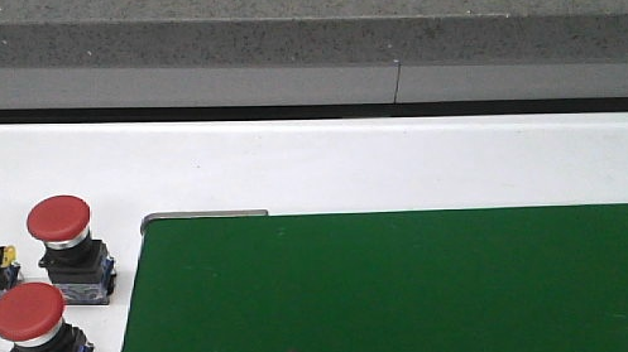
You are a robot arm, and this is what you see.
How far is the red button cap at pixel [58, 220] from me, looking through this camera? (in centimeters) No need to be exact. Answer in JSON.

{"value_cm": 38}

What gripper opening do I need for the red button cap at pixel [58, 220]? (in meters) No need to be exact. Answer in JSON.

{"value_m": 0.04}

